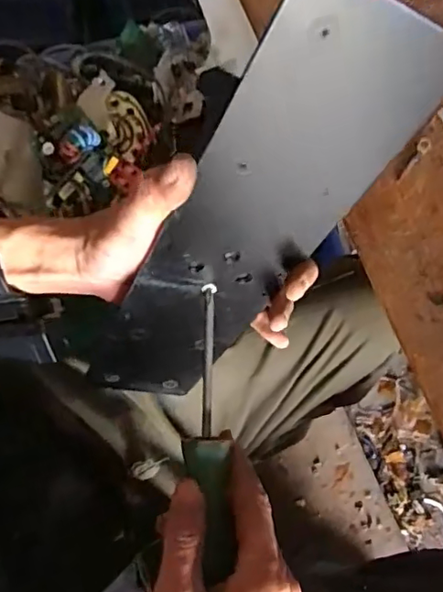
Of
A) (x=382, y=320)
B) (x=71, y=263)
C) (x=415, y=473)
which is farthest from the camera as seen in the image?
(x=415, y=473)

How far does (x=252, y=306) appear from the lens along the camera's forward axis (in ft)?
1.13

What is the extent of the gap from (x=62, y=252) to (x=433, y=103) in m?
0.22

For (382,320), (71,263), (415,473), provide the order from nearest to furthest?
1. (71,263)
2. (382,320)
3. (415,473)

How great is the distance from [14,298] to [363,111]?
251mm

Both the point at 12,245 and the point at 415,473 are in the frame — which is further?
the point at 415,473

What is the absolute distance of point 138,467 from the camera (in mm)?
452

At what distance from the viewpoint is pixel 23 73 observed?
826 millimetres

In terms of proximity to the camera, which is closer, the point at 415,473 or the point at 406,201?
the point at 406,201

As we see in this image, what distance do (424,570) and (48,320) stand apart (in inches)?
16.90

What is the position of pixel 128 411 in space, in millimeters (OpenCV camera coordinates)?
(-82, 108, 496)

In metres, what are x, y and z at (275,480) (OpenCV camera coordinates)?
(0.101, 0.347, 0.979)

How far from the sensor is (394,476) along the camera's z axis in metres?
0.96

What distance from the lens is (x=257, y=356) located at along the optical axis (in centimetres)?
50.0

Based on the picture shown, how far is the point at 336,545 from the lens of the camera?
92.1 centimetres

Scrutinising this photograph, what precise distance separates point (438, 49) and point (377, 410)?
88.1 centimetres

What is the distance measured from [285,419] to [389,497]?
554 millimetres

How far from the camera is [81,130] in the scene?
0.62 metres

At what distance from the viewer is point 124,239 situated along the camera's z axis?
30.2 centimetres

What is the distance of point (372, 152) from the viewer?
0.823ft

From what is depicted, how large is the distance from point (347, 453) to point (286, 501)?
5.61 inches

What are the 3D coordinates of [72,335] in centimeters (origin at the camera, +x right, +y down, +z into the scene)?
(-9.8, 3.0, 38.3)
